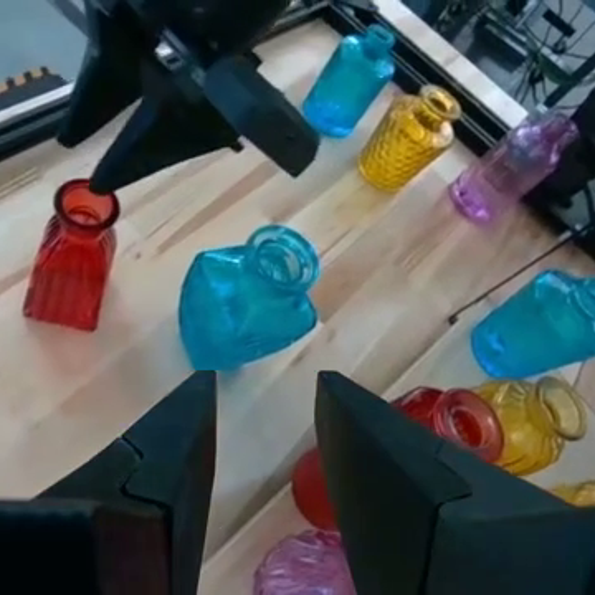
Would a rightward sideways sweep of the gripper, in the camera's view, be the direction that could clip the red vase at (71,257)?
no
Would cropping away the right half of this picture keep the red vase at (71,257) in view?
yes
